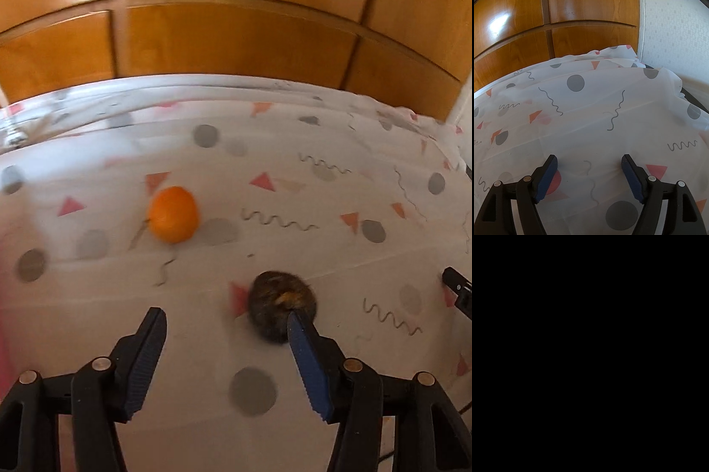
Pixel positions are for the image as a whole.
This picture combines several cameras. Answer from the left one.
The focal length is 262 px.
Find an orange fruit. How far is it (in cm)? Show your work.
Position in the image: (173, 213)
Endpoints: (166, 187), (179, 243)
Span in the image = √((179 - 166)² + (243 - 187)²) = 57 px
Real span ≈ 4.1 cm
Distance = focal length × real span / span in the image = 262 × 4.1 / 57 = 18.8 cm
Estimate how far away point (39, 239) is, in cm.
17.8
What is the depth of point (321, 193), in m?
0.251
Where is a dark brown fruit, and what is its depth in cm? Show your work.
Position in the image: (277, 309)
Endpoints: (252, 325), (304, 281)
Span in the image = √((304 - 252)² + (325 - 281)²) = 68 px
Real span ≈ 4.3 cm
Distance = focal length × real span / span in the image = 262 × 4.3 / 68 = 16.6 cm
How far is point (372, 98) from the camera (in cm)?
38.5
